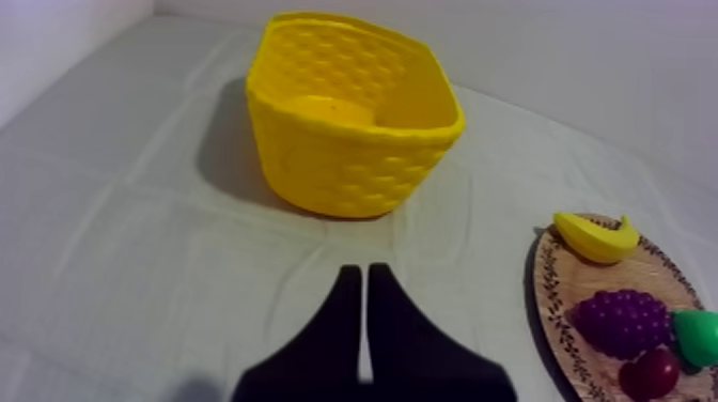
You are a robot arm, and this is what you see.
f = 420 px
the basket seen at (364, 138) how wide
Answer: 17.3 cm
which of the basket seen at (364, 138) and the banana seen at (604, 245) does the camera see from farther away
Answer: the banana
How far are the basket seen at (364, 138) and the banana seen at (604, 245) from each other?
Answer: 31.2 cm
